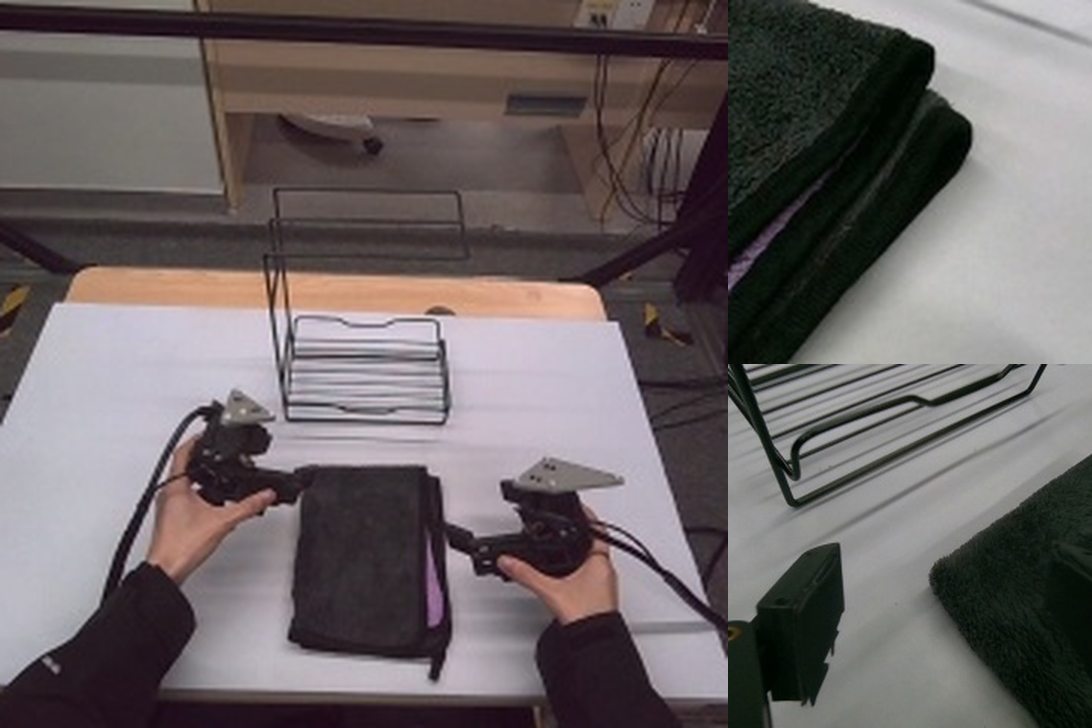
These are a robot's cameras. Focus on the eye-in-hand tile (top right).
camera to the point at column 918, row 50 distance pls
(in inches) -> 6.4
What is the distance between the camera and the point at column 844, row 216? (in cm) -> 15.4
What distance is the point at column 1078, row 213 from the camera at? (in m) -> 0.163
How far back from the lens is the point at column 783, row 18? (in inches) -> 7.3
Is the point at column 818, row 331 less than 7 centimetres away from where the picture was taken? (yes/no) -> No
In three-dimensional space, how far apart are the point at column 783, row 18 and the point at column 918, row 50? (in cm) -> 4.8
